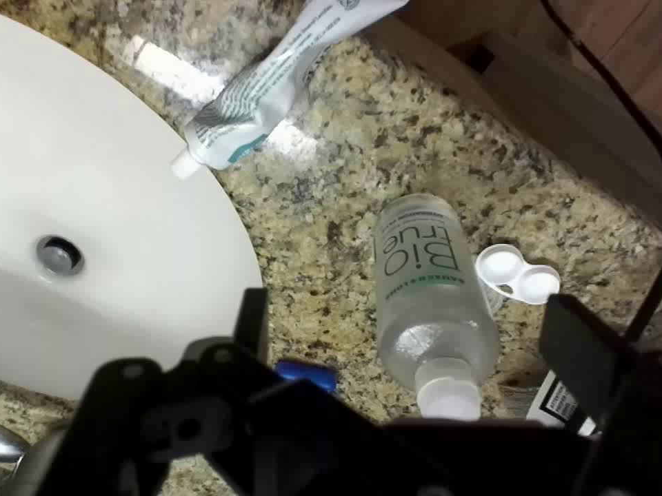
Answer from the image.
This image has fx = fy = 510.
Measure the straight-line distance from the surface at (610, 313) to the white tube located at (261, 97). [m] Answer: 0.293 metres
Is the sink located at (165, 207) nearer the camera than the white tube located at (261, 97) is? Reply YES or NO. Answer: NO
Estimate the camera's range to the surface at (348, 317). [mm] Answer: 399 millimetres
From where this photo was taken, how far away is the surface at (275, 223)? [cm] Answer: 35.9 centimetres
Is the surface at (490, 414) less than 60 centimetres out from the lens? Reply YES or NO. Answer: YES
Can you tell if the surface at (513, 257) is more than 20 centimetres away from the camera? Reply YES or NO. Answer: YES
